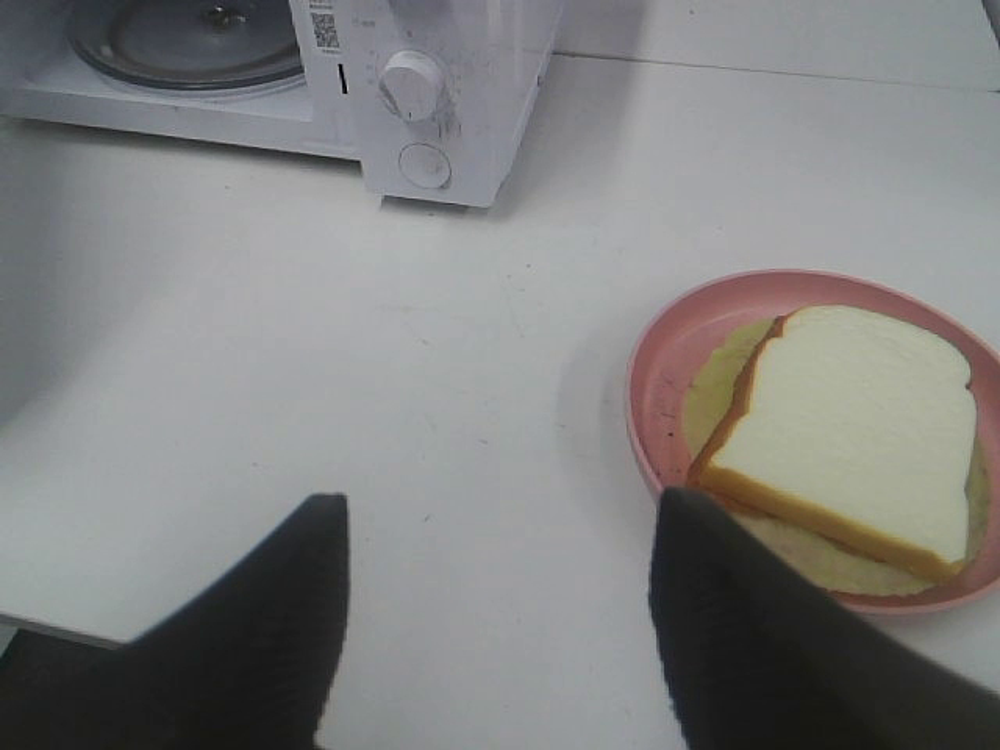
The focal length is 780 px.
From the fingertips, the distance to the sandwich seen at 852,430 comes to 11.7in.
The TCP must translate sideways to align with the plate seen at 664,352, by 4.0in to the right.
The gripper's remaining advance to be level with the plate seen at 664,352 is 12.5in.
